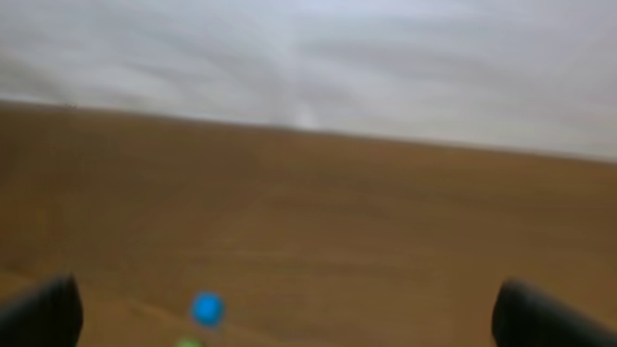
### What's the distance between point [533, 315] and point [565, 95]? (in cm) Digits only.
57.4

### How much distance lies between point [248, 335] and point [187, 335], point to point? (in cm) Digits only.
7.0

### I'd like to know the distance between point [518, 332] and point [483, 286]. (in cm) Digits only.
45.3

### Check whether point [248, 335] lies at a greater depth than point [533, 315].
Yes

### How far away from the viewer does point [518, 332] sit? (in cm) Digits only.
9.0

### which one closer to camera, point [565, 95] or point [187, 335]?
point [187, 335]

